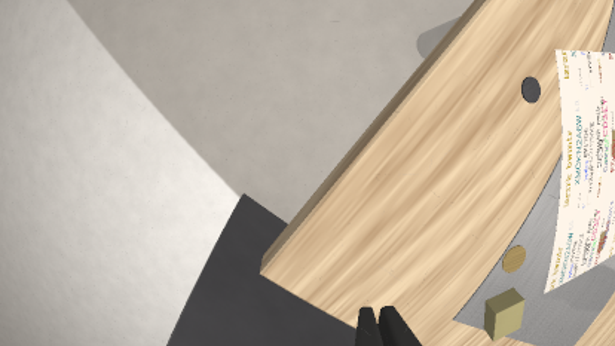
To line the gripper up with the surface at 602,175, it needs to move 230 millimetres right.
The move that takes the tool tip to the sheet of paper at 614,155, in its own frame, is 246 millimetres right, 61 millimetres up and 84 millimetres forward.
From the end effector fingertips to the coin at pixel 531,89 it is 174 millimetres.
Getting the TCP in line with the block takes 125 millimetres right and 68 millimetres down.
The gap between the jaw tips and the coin at pixel 513,259 is about 155 millimetres.
The axial distance from the jaws to the block is 62 millimetres.
In the end effector frame, the vertical misalignment between the approach axis and the surface at 602,175 is 41 millimetres up.
Measured along the approach axis, the fingertips are short of the surface at 602,175 by 84 millimetres.
